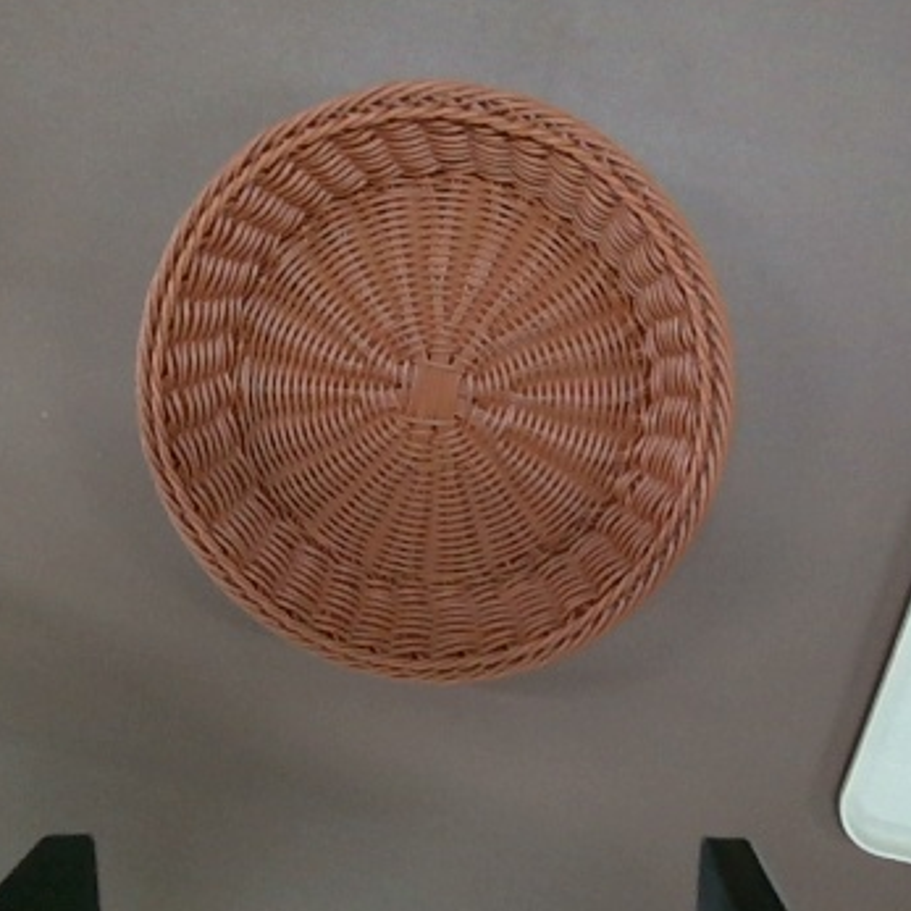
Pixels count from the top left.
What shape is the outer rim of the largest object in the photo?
Its outer rim is round.

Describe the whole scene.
An empty, reddish-brown woven basket sits on a plain grey-brown surface, seen from above. Part of a pale, smooth object with a rounded corner enters at the right edge, and two dark gripper tips show at the bottom.

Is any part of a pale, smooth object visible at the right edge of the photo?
Yes, part of a pale object with a rounded corner shows at the right edge.

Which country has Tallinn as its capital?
Estonia

